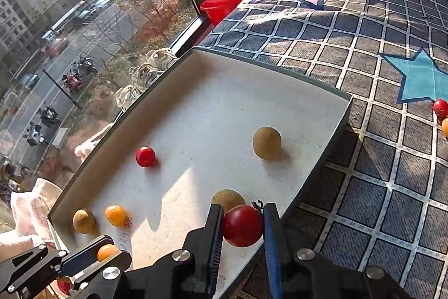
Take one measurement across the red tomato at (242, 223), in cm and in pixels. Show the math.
Physical size ≈ 2.2 cm
Opposite edges: (242, 204), (242, 247)
Size in the image = 247 − 204 = 43 px
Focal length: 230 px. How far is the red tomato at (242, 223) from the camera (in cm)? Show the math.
Distance from the camera = focal length × physical size / size in the image = 230 × 2.2 / 43 = 11.8 cm
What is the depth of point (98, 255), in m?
0.151
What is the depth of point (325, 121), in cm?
21.1
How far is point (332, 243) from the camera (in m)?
0.159
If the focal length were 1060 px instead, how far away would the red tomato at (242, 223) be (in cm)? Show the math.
Distance from the camera = focal length × physical size / size in the image = 1060 × 2.2 / 43 = 54.2 cm
